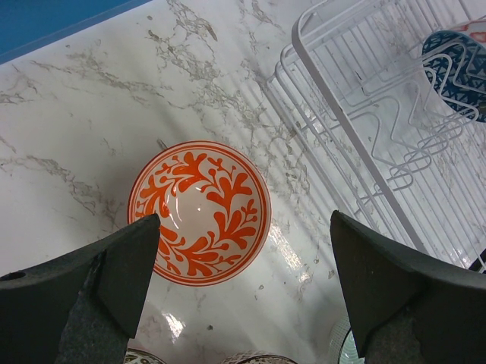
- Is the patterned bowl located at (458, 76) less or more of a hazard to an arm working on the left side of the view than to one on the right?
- less
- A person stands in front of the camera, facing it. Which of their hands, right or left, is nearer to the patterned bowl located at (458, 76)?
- left
